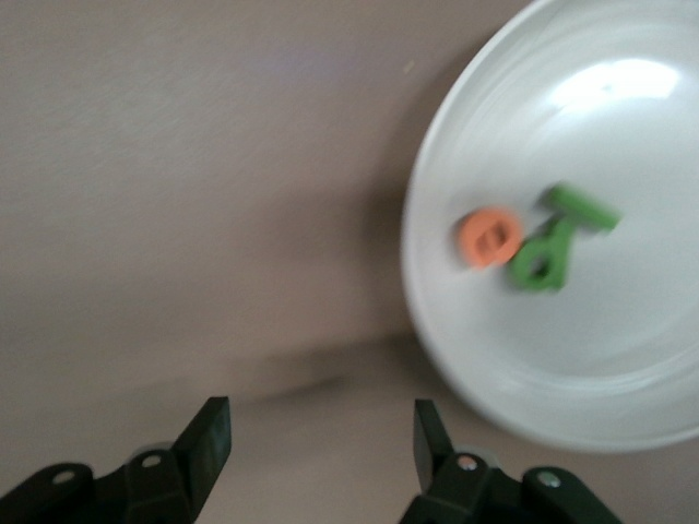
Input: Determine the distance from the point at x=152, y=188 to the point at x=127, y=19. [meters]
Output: 0.067
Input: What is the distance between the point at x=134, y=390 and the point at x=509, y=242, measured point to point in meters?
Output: 0.188
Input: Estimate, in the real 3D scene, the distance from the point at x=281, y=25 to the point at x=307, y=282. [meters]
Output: 0.108
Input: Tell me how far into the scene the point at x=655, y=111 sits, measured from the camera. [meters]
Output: 0.177
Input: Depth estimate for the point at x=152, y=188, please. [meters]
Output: 0.182
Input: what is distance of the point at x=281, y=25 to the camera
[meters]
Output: 0.169
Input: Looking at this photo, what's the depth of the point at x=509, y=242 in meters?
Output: 0.181
